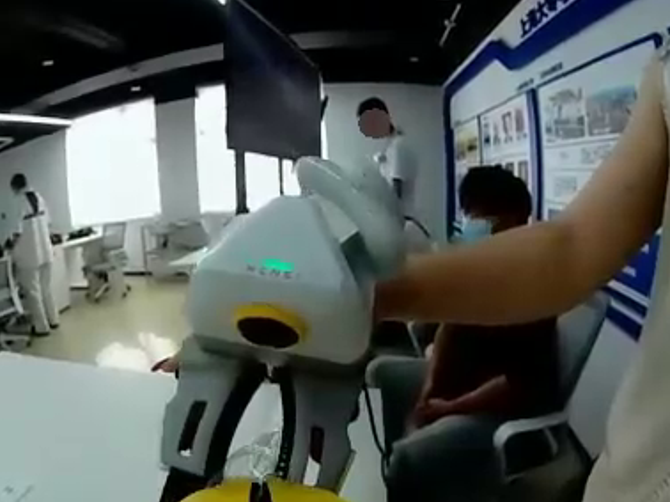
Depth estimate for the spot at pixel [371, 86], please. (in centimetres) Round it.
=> 458
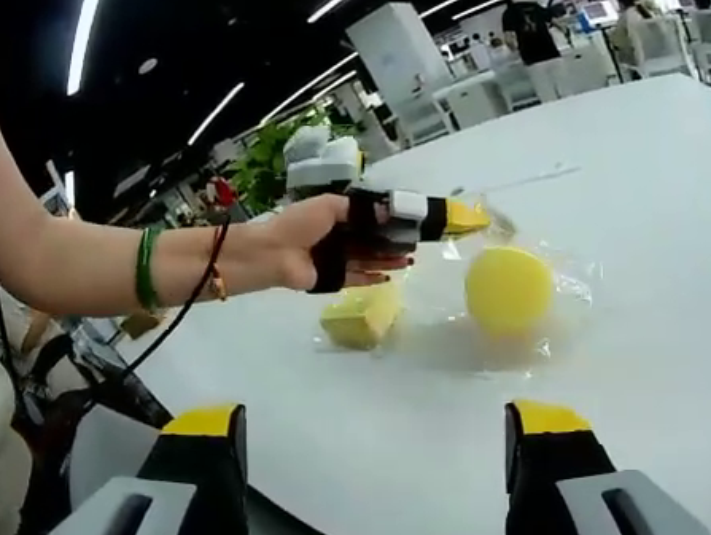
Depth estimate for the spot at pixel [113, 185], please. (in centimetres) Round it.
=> 471
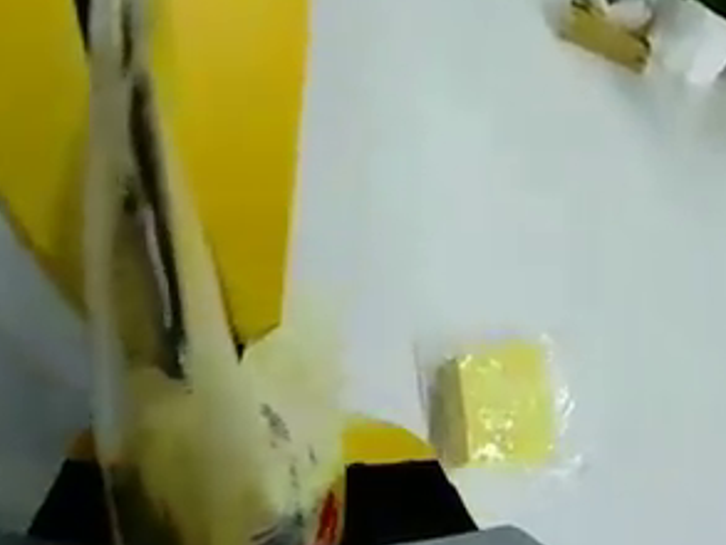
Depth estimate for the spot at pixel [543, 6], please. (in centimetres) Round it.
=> 67
